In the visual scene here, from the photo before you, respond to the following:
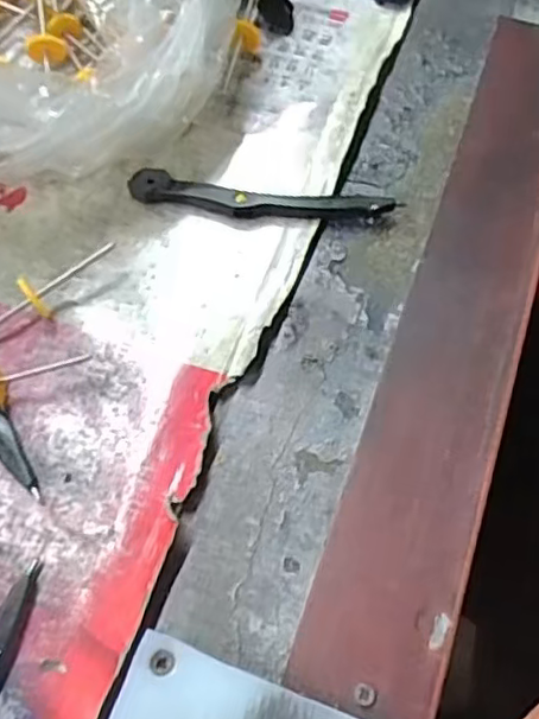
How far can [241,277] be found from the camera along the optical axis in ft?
1.016

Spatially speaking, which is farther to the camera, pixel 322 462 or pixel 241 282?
pixel 241 282

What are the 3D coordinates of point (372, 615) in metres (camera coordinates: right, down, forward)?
(0.035, 0.087, 0.250)

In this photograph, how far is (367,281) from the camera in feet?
1.013

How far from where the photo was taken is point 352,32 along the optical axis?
36.4cm

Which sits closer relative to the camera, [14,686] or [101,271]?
[14,686]

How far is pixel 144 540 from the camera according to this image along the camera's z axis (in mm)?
262

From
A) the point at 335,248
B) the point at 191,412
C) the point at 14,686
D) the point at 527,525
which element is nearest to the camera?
the point at 14,686

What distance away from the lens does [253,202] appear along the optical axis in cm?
31.7

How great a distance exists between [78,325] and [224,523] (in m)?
0.100

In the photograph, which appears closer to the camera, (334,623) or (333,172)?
(334,623)

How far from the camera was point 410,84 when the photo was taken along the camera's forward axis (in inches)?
13.92

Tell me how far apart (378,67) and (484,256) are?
11.1 centimetres

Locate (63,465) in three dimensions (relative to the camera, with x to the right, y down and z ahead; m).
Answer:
(-0.074, 0.039, 0.278)

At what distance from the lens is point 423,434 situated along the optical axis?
0.276 metres

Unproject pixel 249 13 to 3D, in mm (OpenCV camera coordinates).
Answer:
(-9, -169, 371)

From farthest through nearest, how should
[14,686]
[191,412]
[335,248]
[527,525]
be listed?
[527,525] > [335,248] > [191,412] > [14,686]

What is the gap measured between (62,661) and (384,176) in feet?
0.758

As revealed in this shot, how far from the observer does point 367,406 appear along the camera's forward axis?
0.934 ft

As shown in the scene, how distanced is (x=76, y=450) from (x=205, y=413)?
4.9 cm

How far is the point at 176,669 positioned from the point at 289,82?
10.16 inches

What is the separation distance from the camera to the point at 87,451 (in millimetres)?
281

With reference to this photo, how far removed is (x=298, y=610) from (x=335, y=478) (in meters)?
0.048
